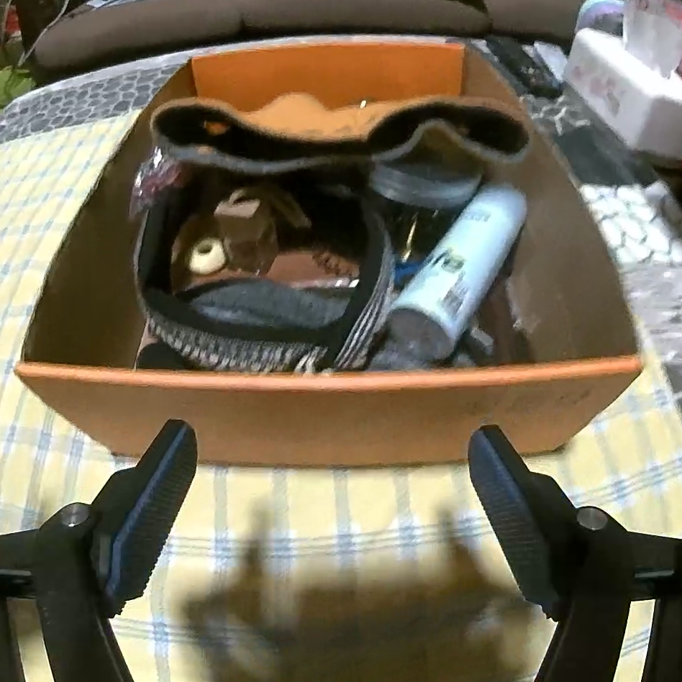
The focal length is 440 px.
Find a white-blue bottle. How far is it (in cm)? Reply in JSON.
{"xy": [459, 262], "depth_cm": 19.4}
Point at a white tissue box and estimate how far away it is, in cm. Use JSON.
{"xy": [639, 97], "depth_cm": 31.3}
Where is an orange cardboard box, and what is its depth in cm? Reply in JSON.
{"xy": [329, 406], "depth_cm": 14.1}
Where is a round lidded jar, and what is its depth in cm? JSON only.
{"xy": [423, 180], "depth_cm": 22.4}
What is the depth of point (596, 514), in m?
0.070
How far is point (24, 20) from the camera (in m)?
0.812
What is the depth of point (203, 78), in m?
0.323
